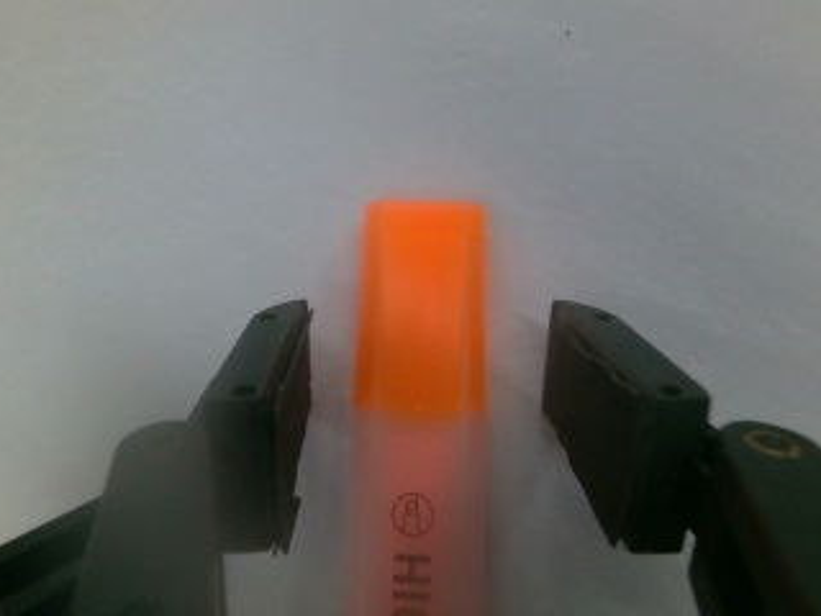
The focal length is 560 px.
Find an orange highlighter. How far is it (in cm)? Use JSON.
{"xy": [419, 473], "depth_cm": 9.6}
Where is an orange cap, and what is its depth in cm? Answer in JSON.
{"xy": [422, 265], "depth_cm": 10.4}
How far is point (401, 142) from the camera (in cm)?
12.2
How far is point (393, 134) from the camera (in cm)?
12.3
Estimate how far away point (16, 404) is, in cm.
11.6
